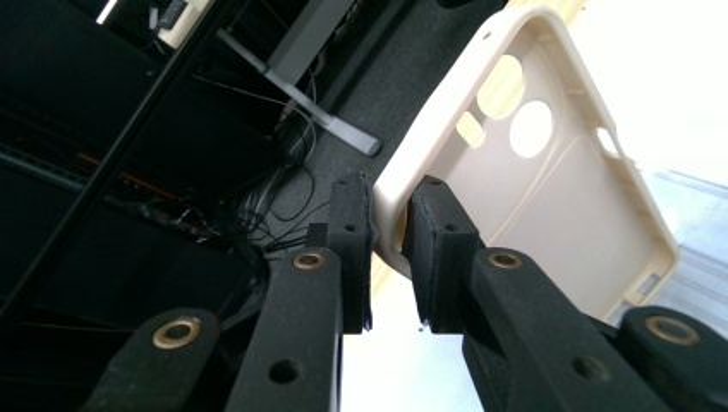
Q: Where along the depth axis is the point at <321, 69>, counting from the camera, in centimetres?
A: 187 centimetres.
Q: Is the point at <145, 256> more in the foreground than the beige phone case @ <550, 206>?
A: No.
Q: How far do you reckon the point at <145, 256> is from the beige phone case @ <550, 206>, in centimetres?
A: 131 centimetres.
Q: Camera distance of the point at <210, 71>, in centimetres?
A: 142 centimetres.
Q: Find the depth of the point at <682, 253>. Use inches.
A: 7 inches.
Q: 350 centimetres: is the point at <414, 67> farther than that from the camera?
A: No.
